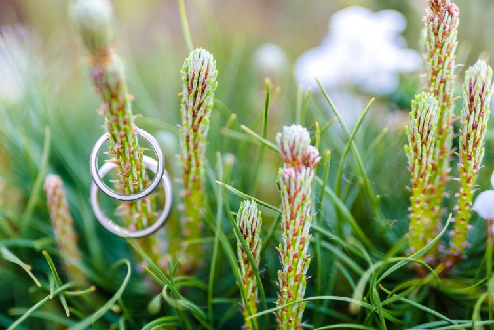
Side to side, the width of the larger silver ring located at (116, 226) is about 0.022 m.
The distance from the camera to the curled grass blade located at (354, 151) is 0.184 m.
The real-world width of the blurred white flower located at (360, 53) is close to 0.051 m.
The depth of the new pine growth shoot located at (470, 146) is 0.166 m.
The span of the new pine growth shoot located at (470, 146) along its longest direction is 0.049 m.
For the pair of interlocking rings, the width is 0.021 m.
A straight line from the curled grass blade located at (354, 151) to the blurred white flower located at (360, 53) would be 0.126 m long.
